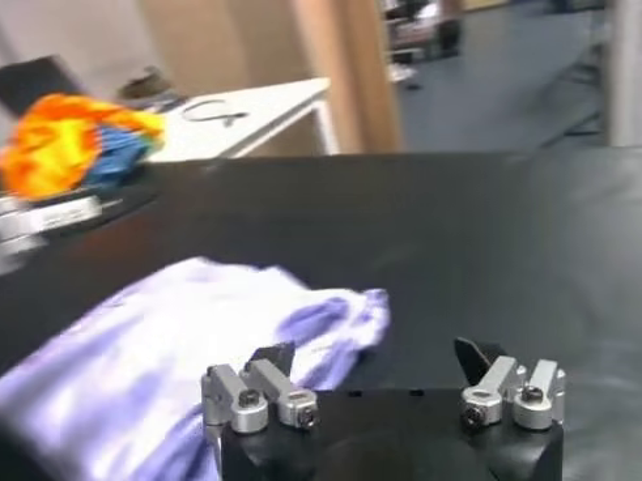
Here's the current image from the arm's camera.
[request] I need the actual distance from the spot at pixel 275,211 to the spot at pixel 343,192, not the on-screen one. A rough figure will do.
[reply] 0.10 m.
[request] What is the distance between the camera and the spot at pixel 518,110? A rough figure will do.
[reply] 2.81 m.
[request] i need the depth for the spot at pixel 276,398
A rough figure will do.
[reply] 0.16 m.
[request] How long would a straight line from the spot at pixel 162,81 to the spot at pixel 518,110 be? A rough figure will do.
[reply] 2.69 m.
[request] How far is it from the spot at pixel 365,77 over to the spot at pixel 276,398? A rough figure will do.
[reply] 2.38 m.
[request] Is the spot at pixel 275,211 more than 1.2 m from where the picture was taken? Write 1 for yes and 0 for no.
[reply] 0
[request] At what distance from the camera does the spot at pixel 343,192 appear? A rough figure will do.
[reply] 0.58 m.
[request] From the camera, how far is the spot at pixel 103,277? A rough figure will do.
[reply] 0.57 m.
